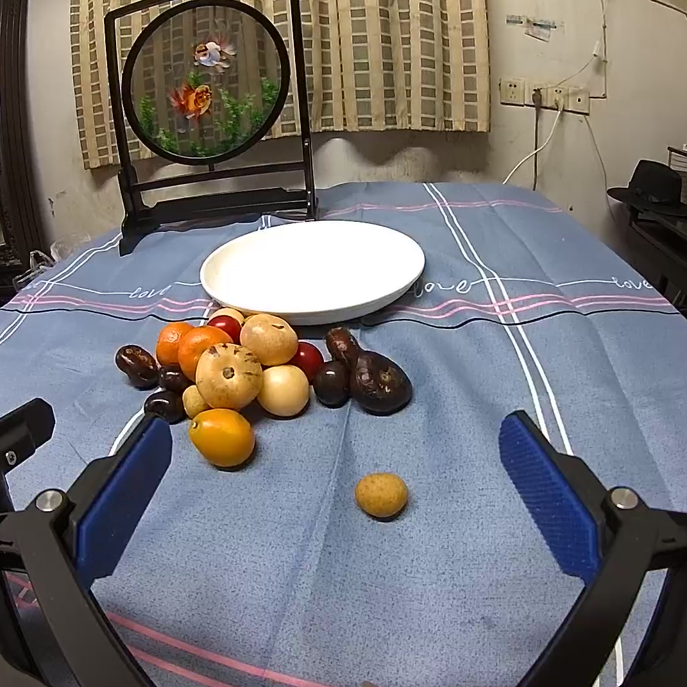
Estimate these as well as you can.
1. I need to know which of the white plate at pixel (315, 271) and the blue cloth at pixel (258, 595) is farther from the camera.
Probably the white plate.
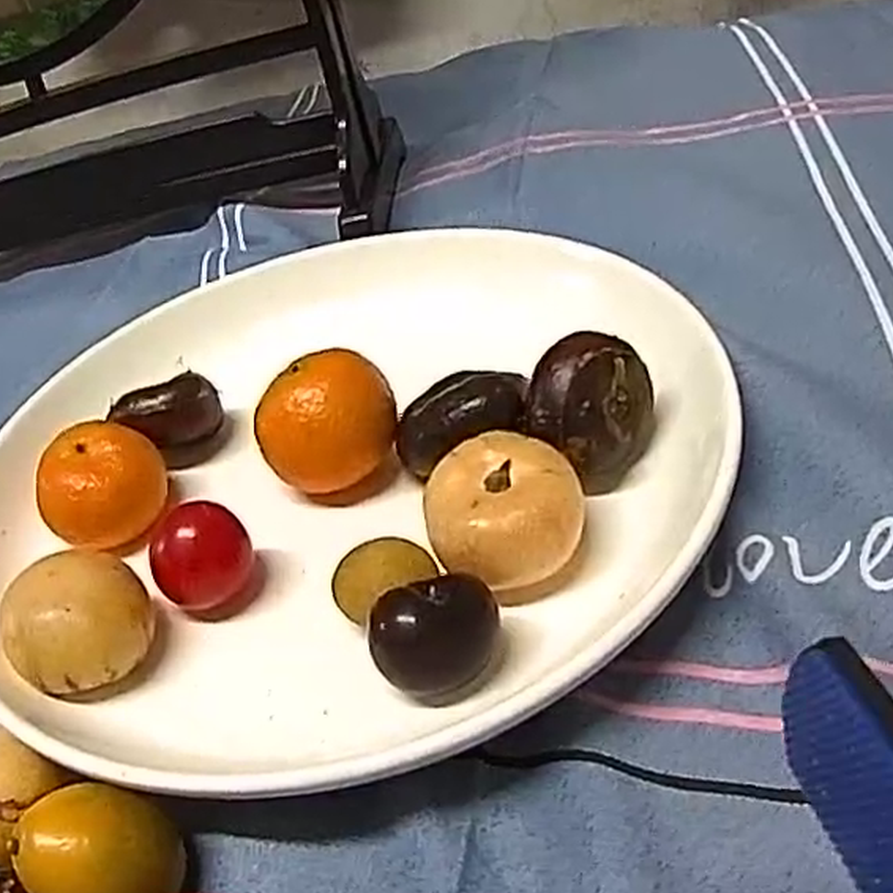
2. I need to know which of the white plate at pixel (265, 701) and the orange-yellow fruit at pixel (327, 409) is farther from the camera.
Probably the orange-yellow fruit.
